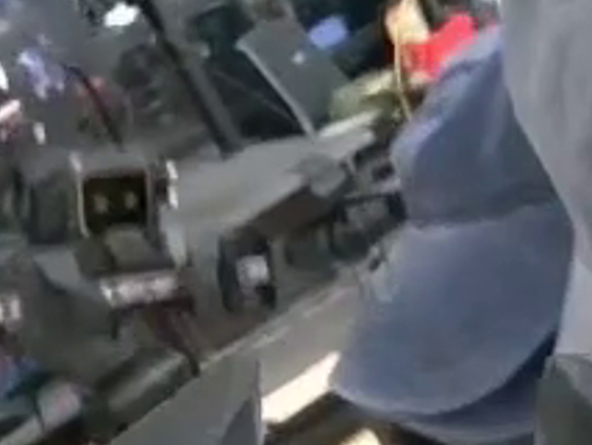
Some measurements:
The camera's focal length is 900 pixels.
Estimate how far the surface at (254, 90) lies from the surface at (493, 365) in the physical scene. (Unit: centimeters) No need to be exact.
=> Approximately 345 centimeters.
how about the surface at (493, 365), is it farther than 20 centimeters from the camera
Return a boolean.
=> true
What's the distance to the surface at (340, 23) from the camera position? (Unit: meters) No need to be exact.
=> Around 3.92 meters.
